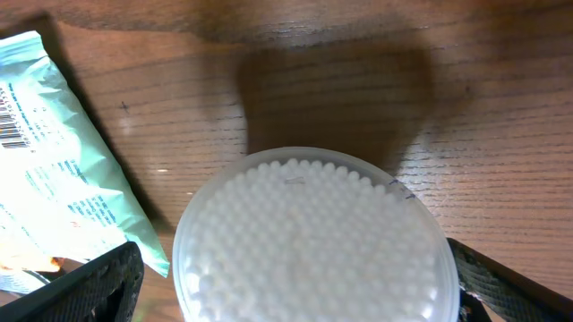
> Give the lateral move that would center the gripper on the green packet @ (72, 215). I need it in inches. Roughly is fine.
left 4 inches
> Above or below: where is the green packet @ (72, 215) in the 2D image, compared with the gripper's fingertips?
above
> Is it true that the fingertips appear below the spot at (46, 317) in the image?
no
